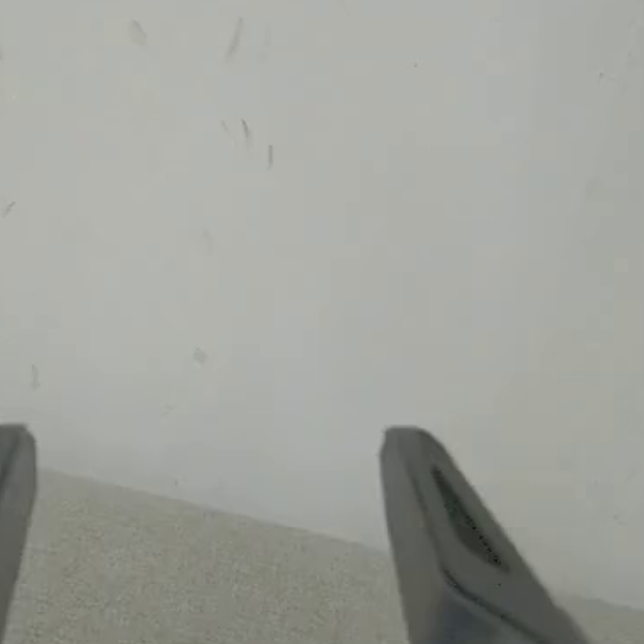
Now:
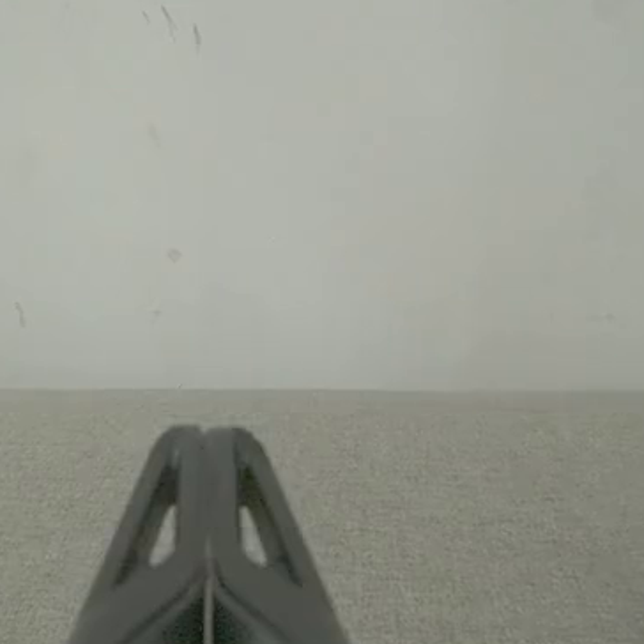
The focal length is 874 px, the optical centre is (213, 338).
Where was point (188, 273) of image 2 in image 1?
[208, 376]
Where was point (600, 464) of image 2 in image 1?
out of view
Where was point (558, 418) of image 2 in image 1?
hidden
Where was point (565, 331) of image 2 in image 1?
[569, 520]
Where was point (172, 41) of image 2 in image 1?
[244, 155]
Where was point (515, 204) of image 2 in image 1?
[547, 387]
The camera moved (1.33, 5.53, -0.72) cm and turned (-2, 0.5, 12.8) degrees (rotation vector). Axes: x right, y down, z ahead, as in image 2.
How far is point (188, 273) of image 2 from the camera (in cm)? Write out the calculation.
In image 1: (208, 376)
Lens distortion: small
Corrected for the turn = (208, 376) rotated by (2, -0.5, -12.8) degrees = (206, 347)
Disparity in y = 347 - 273 = 74 px
Pixels from centre = 347 - 338 = 9 px
Depth = (focal length * move down - pixels from centre * move ahead) / disparity = (874 * 5.53 - 9 * (-0.72)) / 74 = (4833.22 - (-6.48)) / 74 = 4839.7 / 74 = 65.4 cm
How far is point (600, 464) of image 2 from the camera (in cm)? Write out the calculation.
In image 1: out of view, so can't triangulate
Depth by eye: about 41.3 cm
